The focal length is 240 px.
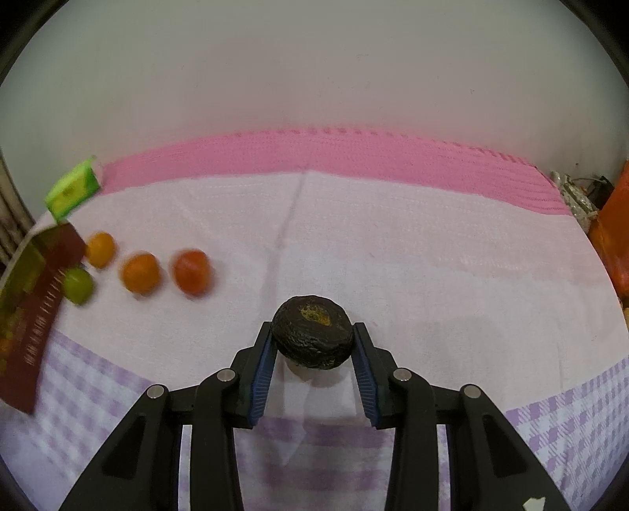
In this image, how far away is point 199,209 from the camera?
0.236 meters

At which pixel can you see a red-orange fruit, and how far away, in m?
(190, 272), 0.153 m

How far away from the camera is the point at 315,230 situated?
0.204 metres

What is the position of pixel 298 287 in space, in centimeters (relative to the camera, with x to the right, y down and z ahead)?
(-1.0, 1.4, 16.8)

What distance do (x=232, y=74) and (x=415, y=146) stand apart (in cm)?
31.7

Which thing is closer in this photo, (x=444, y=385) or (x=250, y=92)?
(x=444, y=385)

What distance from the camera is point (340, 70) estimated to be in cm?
27.9

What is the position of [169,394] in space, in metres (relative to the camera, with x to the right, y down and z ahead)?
(-0.048, 0.043, 0.063)

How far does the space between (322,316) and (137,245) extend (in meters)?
0.218

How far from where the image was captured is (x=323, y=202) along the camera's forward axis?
0.229 meters

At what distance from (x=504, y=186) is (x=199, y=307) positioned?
40.3cm

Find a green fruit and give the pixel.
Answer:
(78,285)

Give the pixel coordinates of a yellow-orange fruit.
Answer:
(100, 249)

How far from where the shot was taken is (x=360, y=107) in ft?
1.061

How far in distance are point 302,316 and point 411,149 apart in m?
0.319

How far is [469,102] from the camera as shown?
10.79 inches

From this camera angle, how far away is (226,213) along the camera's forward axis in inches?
8.95

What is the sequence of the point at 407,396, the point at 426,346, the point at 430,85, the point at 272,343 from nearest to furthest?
the point at 407,396
the point at 272,343
the point at 426,346
the point at 430,85

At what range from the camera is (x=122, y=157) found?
393mm

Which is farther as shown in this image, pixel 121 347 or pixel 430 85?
pixel 430 85
